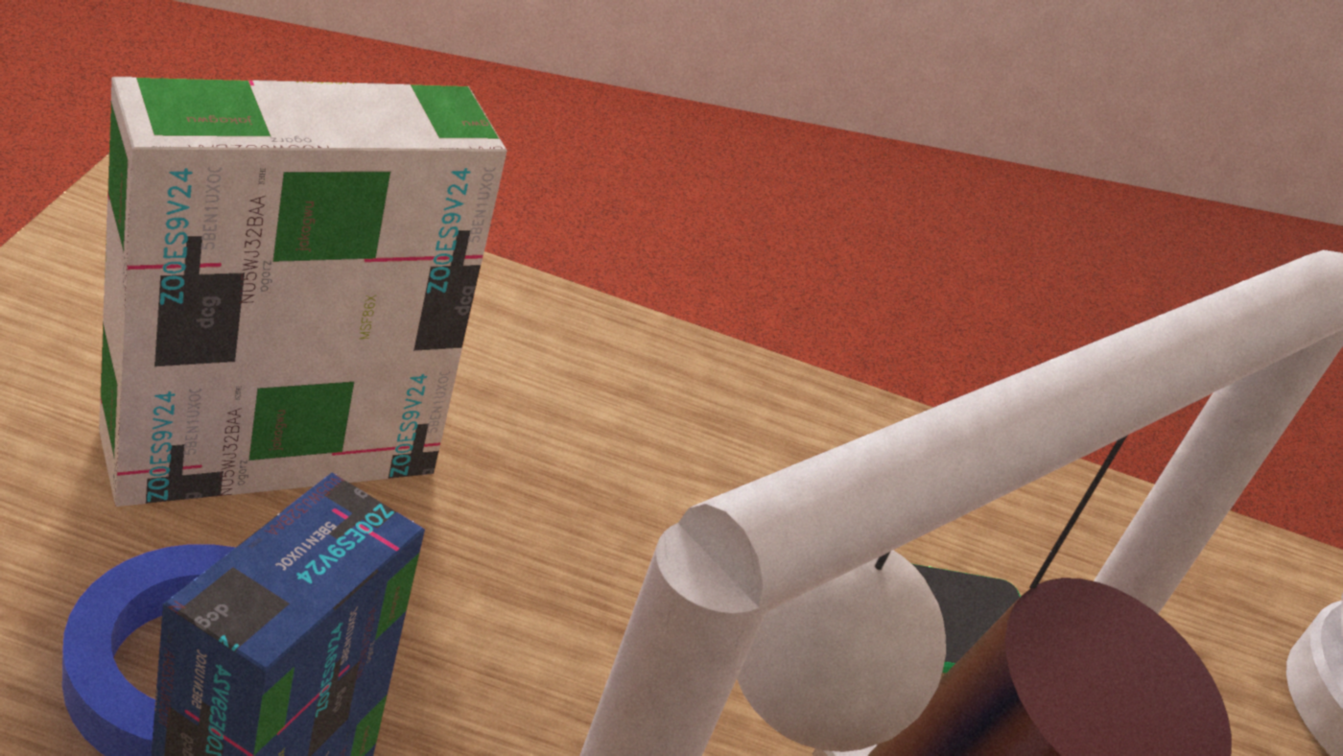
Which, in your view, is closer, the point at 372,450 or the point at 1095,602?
the point at 1095,602

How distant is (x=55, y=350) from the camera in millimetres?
800

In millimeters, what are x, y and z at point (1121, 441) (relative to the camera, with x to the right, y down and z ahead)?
(135, 19, 440)

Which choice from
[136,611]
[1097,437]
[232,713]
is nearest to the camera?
[1097,437]

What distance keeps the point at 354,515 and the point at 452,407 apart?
0.335 m

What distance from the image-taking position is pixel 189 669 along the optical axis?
0.477m

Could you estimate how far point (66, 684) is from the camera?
0.624 meters

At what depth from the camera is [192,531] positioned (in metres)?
0.727

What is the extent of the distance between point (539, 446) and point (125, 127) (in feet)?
1.017

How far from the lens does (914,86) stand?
3.106 meters

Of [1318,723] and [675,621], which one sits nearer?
[675,621]

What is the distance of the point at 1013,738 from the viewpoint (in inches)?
17.67

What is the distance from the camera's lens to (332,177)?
650mm

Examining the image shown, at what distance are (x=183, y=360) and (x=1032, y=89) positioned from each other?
2719 millimetres

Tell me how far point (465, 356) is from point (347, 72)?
2.040 metres

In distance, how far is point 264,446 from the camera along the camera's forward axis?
0.739 m

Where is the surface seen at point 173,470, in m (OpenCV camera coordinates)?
(-0.245, 0.046, 0.725)
